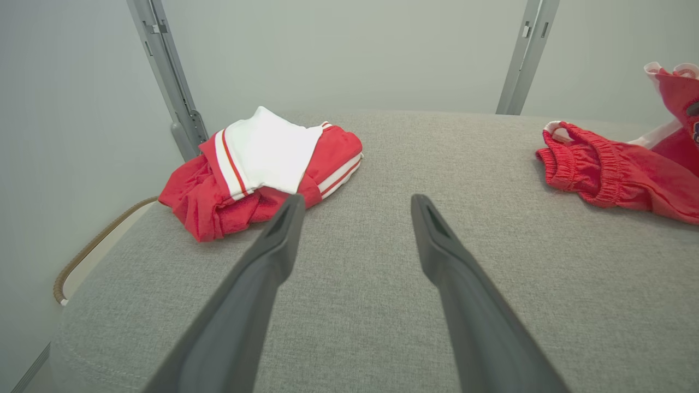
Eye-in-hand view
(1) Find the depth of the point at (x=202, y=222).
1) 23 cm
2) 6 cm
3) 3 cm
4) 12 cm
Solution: 1) 23 cm
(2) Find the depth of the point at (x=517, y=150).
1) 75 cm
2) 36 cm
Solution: 2) 36 cm
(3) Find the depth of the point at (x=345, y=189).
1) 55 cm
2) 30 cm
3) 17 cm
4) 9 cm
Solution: 2) 30 cm
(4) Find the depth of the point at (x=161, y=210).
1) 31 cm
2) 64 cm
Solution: 1) 31 cm
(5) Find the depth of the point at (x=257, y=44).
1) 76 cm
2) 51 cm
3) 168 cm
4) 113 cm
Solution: 1) 76 cm
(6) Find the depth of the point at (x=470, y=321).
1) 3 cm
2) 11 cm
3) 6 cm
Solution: 3) 6 cm
